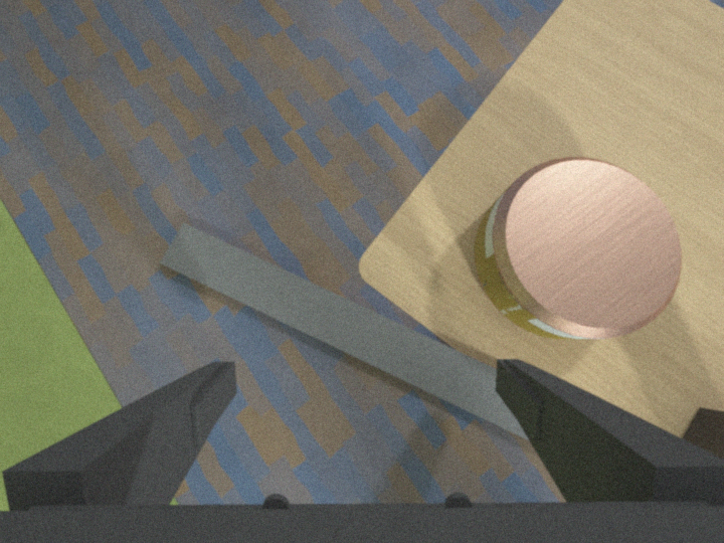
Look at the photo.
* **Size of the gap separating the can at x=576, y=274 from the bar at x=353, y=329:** 2.4 centimetres
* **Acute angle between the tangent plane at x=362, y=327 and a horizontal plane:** 0 deg
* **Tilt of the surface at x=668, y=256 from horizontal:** 0 deg
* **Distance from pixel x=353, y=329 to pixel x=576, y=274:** 10.4 centimetres
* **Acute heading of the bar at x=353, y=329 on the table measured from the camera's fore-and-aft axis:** 68 deg
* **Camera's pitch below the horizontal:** 78 deg
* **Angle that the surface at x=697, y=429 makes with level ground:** 90 deg
